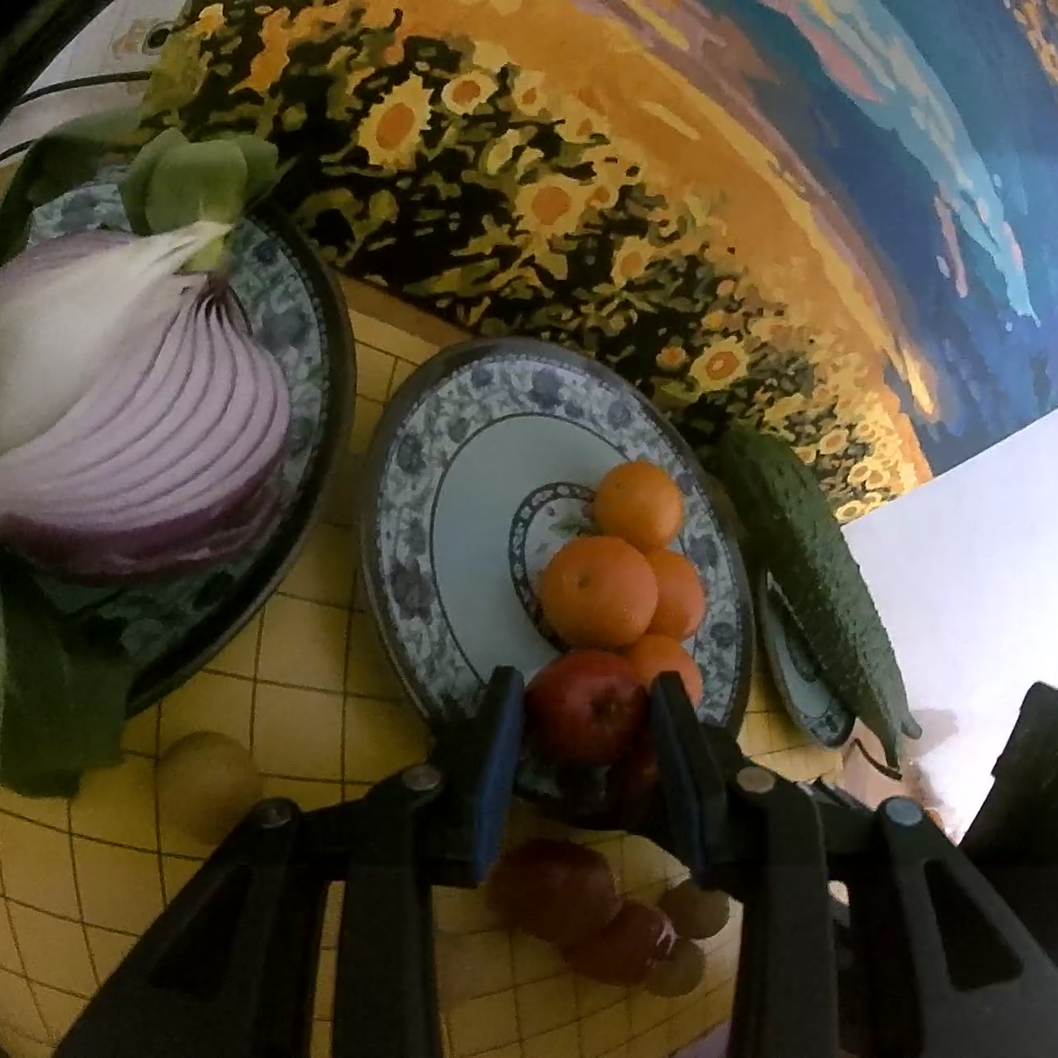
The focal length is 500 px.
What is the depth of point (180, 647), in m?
0.075
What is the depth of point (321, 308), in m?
0.121
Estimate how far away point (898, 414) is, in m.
0.249
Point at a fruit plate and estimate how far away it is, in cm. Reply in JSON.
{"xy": [487, 456], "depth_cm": 16.4}
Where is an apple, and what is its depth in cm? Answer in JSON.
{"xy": [587, 703], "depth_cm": 11.3}
